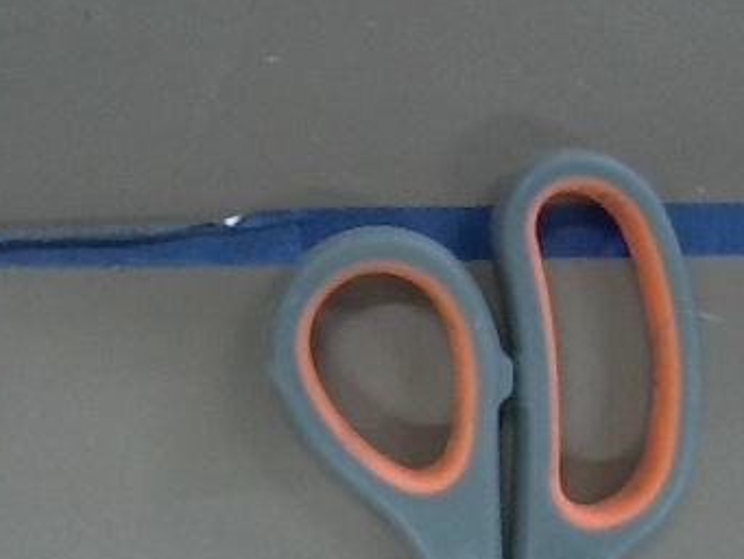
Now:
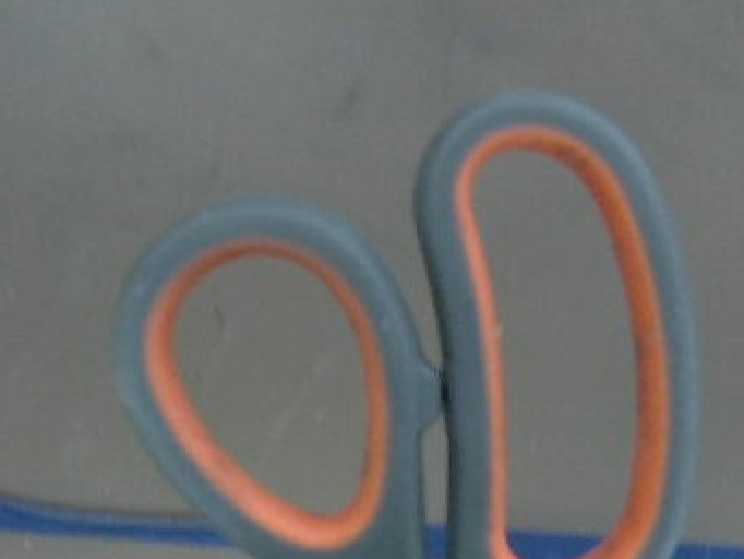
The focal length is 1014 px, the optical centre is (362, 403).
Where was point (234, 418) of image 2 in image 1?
[147, 67]
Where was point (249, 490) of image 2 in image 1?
moved
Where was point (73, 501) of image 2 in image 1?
out of view
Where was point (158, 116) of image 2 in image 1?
out of view
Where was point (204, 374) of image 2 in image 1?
[94, 2]
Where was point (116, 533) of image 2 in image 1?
out of view
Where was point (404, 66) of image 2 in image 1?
out of view
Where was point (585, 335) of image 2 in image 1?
out of view
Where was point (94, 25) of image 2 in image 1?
out of view
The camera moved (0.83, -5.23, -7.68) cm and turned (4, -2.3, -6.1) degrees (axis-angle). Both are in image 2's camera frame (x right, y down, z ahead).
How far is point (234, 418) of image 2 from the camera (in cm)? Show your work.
In image 1: (147, 67)
Lens distortion: small
With the camera's turn undone = (147, 67) rotated by (-4, 2.3, 6.1) degrees = (225, 128)
Shift in y = 128 - 418 = -290 px
Pixels from centre = 128 - 403 = -275 px
Depth = (focal length · move down - pixels from centre · move ahead) / shift = (1014 · (-5.23) - (-275) · (-7.68)) / (-290) = (-5303.22 - 2112) / (-290) = -7415.22 / (-290) = 25.6 cm
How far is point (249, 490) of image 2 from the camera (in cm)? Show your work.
In image 1: it moved, so can't triangulate
Estimated depth ≈ 14.6 cm
